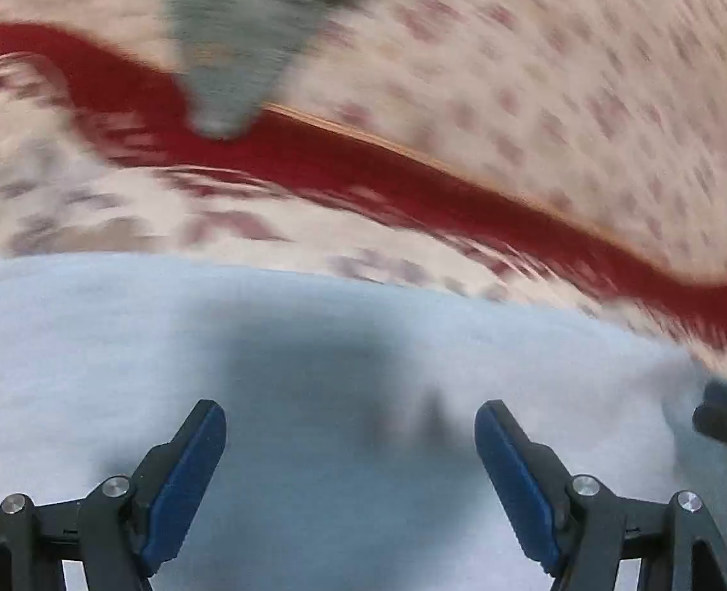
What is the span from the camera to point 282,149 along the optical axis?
37.3 cm

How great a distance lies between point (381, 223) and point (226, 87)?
209mm

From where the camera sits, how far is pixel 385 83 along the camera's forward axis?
0.370 meters

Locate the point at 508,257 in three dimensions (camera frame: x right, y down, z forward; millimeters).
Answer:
(144, -38, 370)

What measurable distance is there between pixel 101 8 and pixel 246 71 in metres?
0.236

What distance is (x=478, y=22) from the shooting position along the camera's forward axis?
0.356 metres

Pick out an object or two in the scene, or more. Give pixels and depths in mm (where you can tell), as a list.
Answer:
- pants [353, 381]
- red blanket [417, 175]: 399 mm

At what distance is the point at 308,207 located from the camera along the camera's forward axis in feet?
1.096

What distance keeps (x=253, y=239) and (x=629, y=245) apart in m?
0.482

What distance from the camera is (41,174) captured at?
247mm

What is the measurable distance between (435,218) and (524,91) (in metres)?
0.192

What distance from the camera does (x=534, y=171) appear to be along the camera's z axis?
0.411m

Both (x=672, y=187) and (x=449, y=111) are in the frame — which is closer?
(x=449, y=111)

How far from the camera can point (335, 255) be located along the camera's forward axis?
28.4cm

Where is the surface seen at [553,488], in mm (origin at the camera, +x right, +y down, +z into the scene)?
(44, 44, 75)

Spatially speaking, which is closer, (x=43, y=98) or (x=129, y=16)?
(x=43, y=98)

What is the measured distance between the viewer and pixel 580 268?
412 mm
